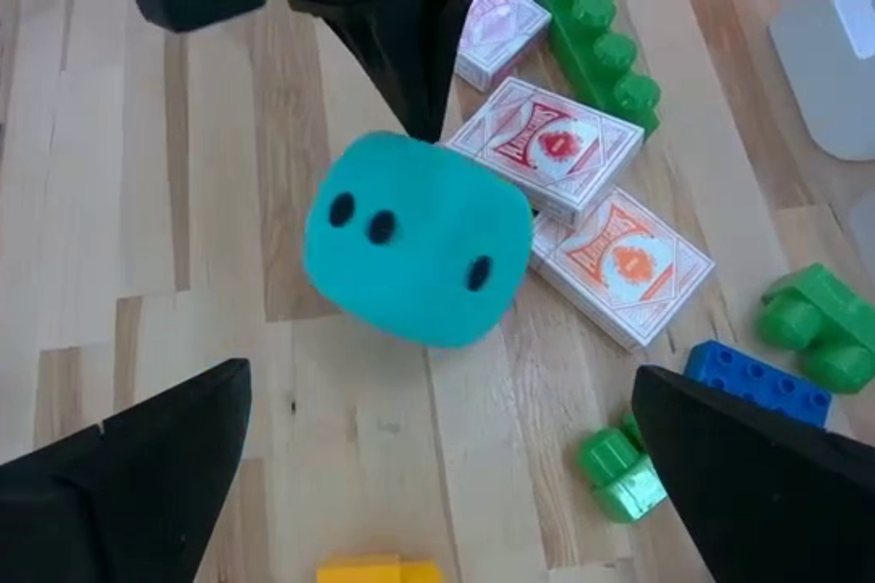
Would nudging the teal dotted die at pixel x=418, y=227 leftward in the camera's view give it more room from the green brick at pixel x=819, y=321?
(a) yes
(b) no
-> a
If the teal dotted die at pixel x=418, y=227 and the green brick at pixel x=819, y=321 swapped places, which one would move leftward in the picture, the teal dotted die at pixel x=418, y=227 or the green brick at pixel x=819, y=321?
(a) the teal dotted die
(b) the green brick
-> b
